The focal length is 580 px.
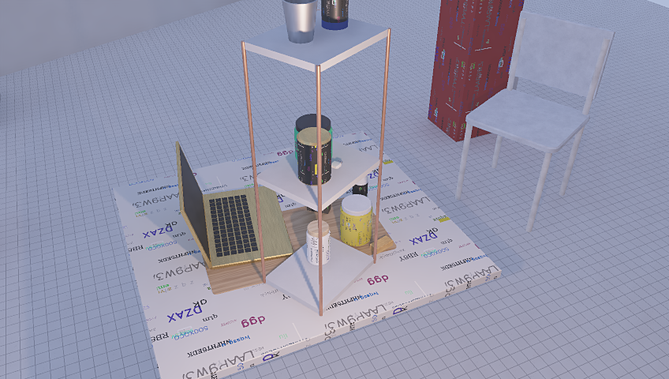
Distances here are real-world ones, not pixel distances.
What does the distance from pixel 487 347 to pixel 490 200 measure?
0.94 metres

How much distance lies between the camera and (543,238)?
263.9cm

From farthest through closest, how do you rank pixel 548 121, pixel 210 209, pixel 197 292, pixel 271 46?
pixel 548 121 > pixel 210 209 > pixel 197 292 > pixel 271 46

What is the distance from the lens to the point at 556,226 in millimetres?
2714

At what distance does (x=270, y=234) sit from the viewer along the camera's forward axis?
1.62m

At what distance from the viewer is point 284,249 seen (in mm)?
1566

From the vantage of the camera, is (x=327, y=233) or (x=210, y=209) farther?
(x=210, y=209)

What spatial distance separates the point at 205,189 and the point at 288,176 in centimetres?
60.7

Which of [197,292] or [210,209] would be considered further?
[210,209]

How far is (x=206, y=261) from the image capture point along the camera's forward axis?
1493mm

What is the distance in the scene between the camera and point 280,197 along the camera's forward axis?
178.0cm

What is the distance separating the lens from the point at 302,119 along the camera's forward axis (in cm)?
130.7

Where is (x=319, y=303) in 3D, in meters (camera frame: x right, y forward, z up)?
(-0.035, 1.363, -0.270)

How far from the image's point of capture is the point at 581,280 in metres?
2.42

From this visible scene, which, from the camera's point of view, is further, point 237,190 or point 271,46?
point 237,190

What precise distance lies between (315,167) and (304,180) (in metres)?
0.04

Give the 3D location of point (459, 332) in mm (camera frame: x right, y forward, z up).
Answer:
(476, 2191, -545)

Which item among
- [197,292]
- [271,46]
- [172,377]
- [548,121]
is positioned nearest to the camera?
[271,46]

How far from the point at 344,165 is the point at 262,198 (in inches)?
19.54

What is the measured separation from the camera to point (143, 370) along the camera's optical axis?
2044 millimetres

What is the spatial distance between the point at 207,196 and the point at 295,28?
0.82 meters

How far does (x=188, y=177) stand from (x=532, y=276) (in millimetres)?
1549

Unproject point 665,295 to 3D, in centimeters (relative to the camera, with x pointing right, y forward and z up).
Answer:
(135.4, 235.4, -43.4)
